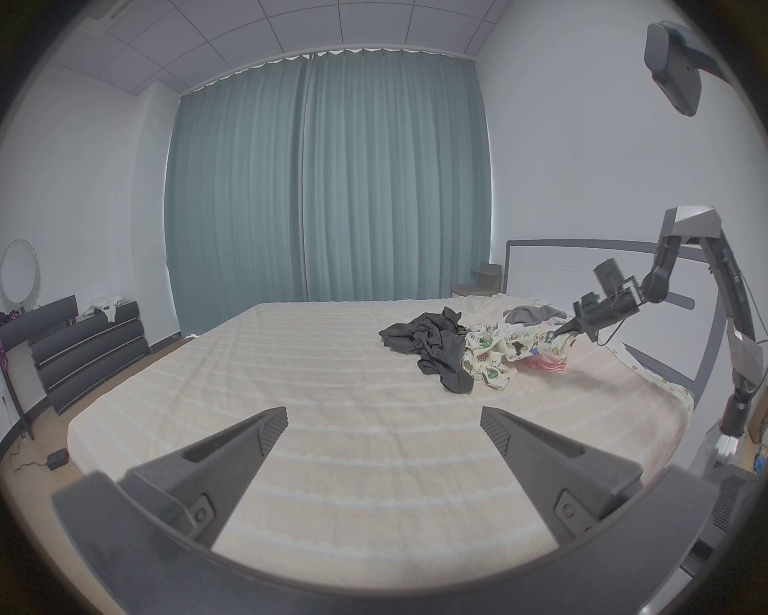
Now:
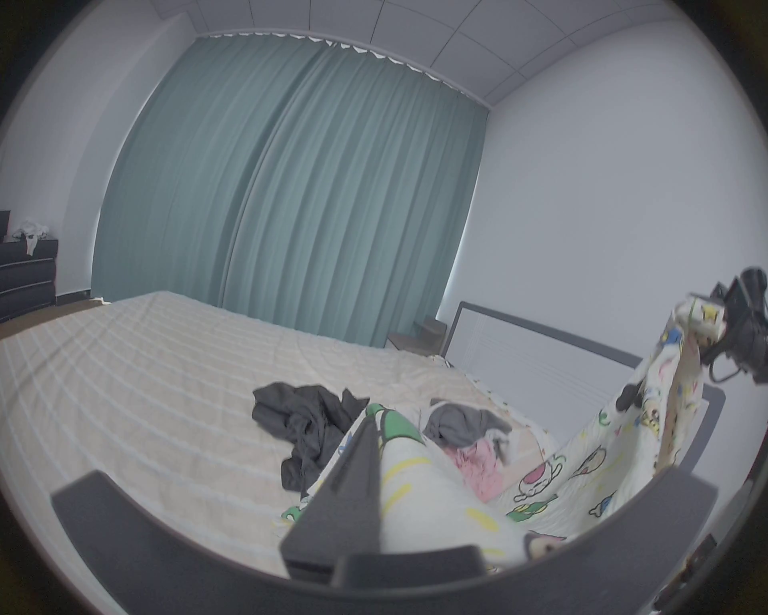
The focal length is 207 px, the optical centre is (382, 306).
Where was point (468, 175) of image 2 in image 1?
[478, 127]
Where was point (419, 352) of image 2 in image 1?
[483, 294]
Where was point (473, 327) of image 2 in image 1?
[523, 259]
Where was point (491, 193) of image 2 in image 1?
[504, 138]
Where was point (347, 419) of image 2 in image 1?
[451, 324]
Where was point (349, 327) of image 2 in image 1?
[418, 289]
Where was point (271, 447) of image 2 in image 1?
[405, 358]
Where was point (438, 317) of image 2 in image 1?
[491, 261]
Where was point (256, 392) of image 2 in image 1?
[381, 333]
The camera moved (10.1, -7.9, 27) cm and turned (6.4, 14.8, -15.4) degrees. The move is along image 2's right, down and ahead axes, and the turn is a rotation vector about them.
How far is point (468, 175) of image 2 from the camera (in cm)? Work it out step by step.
Match in image 1: (478, 127)
Lens distortion: too large to triangulate
Depth ≈ 157.6 cm
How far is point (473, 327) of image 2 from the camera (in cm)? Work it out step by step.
Match in image 1: (523, 259)
Lens distortion: too large to triangulate
Depth ≈ 124.2 cm
